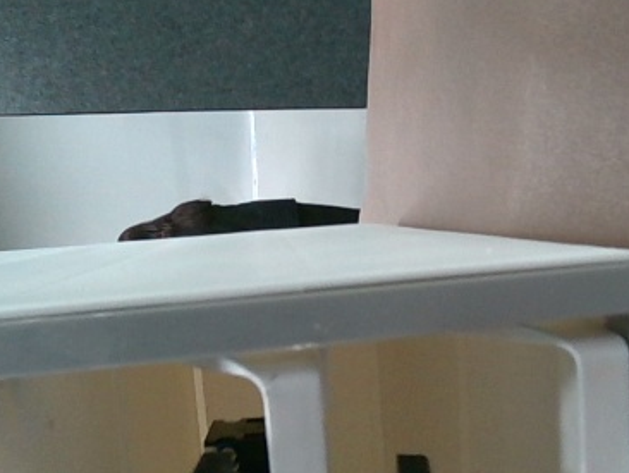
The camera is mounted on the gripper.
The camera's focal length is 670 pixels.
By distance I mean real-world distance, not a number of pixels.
Quick check: how far is point 574,267 from point 0,406?

The 3D distance between point 574,267 and point 0,406 comes to 120 millimeters.

What depth would a depth sensor at the camera report for point 624,446?

The camera sees point 624,446 at a depth of 139 millimeters.

what depth is point 545,329 at

The z-distance from the camera to point 545,329 is 139 millimeters.

How far from the camera would you say point 444,241 is?

Point 444,241 lies at roughly 222 millimeters from the camera.

What is the distance between the camera and point 66,312?

From the viewpoint of this photo, point 66,312 is 122 millimeters away.

How far away from the viewer does point 365,317 sit?

The z-distance from the camera to point 365,317 is 124 millimeters.

